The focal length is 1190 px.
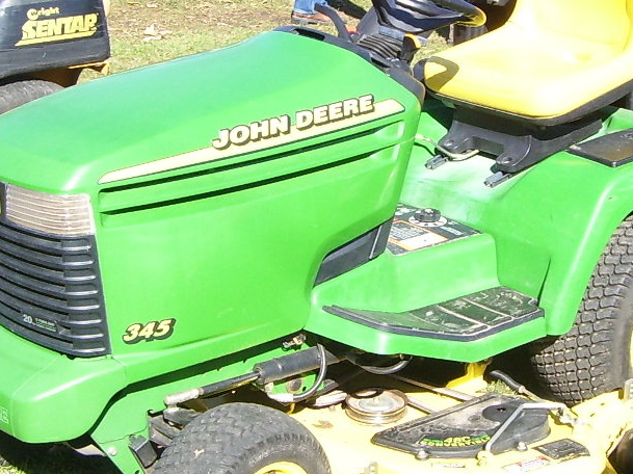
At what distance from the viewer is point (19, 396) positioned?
2.86 m

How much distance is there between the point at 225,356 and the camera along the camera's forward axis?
3202 mm

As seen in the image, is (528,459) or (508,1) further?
(508,1)

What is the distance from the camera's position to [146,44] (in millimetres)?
7661

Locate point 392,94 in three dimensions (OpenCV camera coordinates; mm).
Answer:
(212, -399, 3327)

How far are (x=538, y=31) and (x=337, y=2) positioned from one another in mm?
4738

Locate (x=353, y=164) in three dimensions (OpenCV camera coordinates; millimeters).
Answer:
(103, -198, 3272)

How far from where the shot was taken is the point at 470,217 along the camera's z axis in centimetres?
379

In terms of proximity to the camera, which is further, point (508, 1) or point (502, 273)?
point (508, 1)

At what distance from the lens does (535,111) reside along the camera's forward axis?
3.70 m

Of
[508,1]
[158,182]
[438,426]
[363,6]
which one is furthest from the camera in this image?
[363,6]

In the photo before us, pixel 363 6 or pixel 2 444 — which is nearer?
pixel 2 444

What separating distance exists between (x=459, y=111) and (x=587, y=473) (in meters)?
1.34

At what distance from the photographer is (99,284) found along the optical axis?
9.38 ft

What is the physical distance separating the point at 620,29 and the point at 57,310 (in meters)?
2.21

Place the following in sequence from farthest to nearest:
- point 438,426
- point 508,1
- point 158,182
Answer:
point 508,1, point 438,426, point 158,182

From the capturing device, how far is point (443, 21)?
3.58 m

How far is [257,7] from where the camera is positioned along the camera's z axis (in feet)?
28.6

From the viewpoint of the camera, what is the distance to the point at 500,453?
336cm

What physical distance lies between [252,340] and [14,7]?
7.23 feet

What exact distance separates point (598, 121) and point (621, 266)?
2.00ft

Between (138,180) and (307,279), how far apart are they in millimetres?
610

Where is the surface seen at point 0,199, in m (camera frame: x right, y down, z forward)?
(-0.77, -0.09, 2.95)
